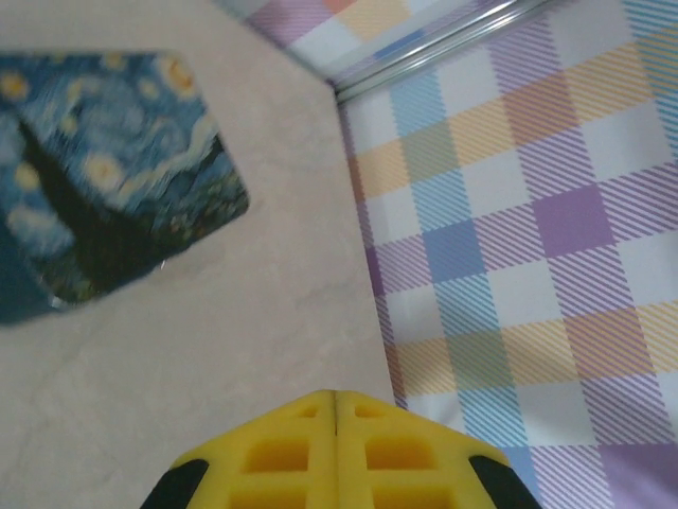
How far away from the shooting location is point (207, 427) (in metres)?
0.340

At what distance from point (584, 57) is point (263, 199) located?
507mm

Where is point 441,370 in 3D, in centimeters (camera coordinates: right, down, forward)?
(17.7, 18.7, 67.9)

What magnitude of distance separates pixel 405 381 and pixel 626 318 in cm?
33.9

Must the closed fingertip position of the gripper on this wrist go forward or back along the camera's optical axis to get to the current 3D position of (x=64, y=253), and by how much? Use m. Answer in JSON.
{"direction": "forward", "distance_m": 0.112}

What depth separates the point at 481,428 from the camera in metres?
0.642

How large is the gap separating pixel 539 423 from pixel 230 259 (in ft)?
1.665

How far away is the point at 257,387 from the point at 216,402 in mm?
53

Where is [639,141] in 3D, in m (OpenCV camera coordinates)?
(0.413, -0.154, 0.555)

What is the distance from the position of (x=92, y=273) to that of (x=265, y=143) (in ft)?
1.091

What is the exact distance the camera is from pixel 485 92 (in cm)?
66.3

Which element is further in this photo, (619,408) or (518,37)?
(518,37)

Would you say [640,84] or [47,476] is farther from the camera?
[640,84]

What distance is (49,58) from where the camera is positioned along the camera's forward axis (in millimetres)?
222

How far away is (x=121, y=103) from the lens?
25.4 centimetres

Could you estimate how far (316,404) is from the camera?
0.271 feet

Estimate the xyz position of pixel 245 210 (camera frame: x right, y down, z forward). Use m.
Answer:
(-0.070, -0.036, 0.331)

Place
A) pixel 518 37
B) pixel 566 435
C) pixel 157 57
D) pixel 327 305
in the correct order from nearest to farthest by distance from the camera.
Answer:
pixel 157 57 → pixel 327 305 → pixel 566 435 → pixel 518 37

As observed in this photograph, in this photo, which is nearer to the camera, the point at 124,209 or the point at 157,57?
the point at 124,209

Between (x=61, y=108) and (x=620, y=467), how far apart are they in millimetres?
721

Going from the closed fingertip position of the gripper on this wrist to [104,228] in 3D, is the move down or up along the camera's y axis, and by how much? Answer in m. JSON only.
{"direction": "up", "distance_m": 0.050}

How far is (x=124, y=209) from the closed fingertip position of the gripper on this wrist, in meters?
0.200

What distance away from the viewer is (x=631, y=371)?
549 mm

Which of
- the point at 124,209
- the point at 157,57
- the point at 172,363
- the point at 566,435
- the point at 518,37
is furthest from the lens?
the point at 518,37

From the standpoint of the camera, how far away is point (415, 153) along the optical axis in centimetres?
72.0

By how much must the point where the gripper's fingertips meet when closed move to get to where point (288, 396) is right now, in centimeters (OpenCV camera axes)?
(-4.7, 11.1, 34.1)

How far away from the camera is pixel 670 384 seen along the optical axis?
528mm
